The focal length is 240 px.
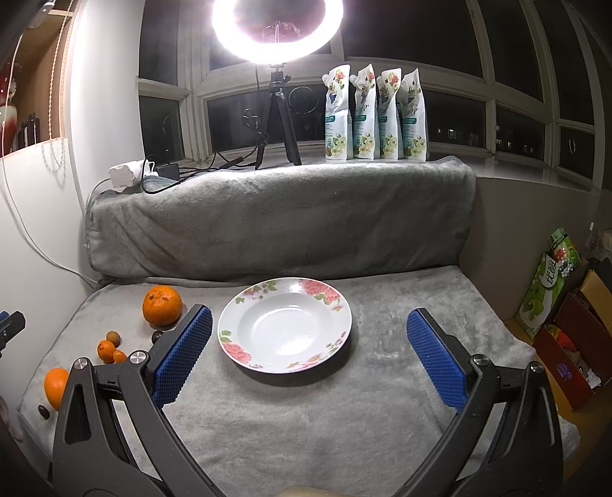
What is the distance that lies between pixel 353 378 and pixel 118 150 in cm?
78.1

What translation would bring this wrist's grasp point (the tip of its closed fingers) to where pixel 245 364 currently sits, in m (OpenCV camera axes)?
(-0.072, 0.102, 0.105)

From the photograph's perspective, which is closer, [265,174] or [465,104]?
[265,174]

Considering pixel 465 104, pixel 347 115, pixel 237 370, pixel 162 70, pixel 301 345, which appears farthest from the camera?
pixel 465 104

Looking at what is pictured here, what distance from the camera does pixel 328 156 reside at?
522 millimetres

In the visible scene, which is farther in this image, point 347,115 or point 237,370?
point 347,115

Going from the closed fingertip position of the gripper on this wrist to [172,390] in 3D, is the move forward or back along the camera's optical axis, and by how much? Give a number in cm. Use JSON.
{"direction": "back", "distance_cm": 6.4}

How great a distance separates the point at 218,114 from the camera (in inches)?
39.33

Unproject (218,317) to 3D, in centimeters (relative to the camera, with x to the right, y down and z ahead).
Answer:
(-14.3, 12.0, 34.4)

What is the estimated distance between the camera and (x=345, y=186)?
13.85 inches

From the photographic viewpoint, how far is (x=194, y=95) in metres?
0.889

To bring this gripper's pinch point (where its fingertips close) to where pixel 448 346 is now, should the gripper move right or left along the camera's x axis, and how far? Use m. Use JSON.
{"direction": "right", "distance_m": 0.054}

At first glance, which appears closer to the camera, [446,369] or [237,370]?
[446,369]

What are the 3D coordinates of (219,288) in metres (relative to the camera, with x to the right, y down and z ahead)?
(-0.166, 0.087, 0.415)

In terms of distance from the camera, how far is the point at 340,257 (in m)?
0.401

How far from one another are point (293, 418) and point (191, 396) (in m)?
0.128

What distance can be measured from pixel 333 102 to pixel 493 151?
3.769 feet

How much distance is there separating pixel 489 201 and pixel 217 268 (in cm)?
54.5

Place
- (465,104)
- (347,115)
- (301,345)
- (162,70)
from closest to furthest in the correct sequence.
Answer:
(301,345)
(347,115)
(162,70)
(465,104)

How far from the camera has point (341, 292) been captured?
38.2cm

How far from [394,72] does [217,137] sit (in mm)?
942

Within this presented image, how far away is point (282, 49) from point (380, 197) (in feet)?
1.125

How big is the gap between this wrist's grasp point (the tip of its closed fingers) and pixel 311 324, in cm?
20.4

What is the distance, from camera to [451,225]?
0.370 meters

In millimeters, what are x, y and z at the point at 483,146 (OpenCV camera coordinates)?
(1025, -554, 1008)

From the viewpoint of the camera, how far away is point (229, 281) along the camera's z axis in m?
0.430

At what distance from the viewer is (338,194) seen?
356mm
